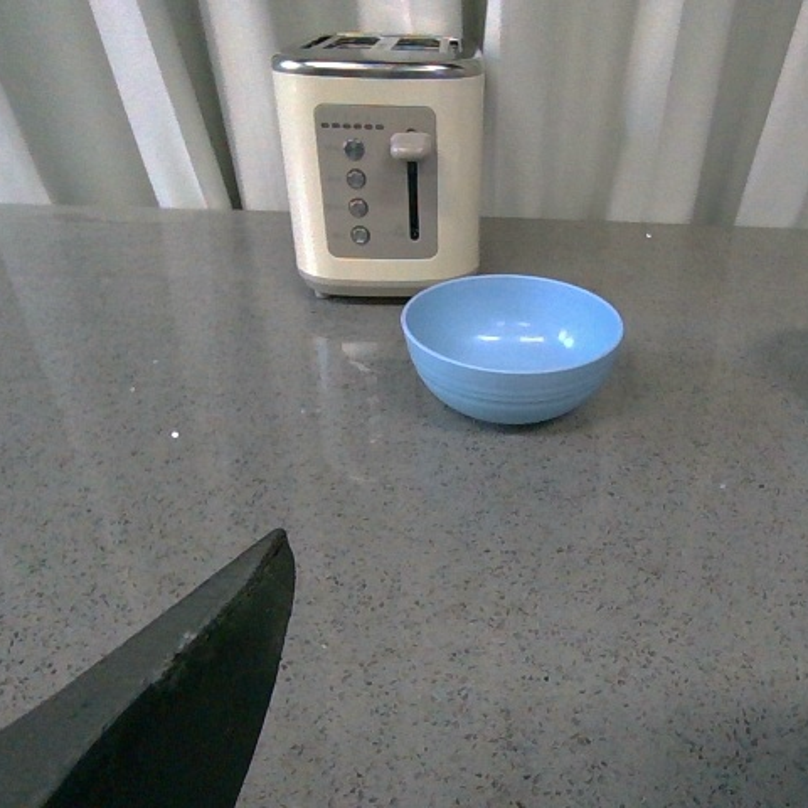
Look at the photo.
What's the forward offset of the blue bowl at (514, 345) from the fingertips along the tool axis?
A: 0.092 m B: 0.360 m C: 0.182 m D: 0.713 m
B: 0.360 m
Report fingertip-to-toaster at (379, 159) range.
A: 0.314 m B: 0.223 m C: 0.442 m D: 0.623 m
C: 0.442 m
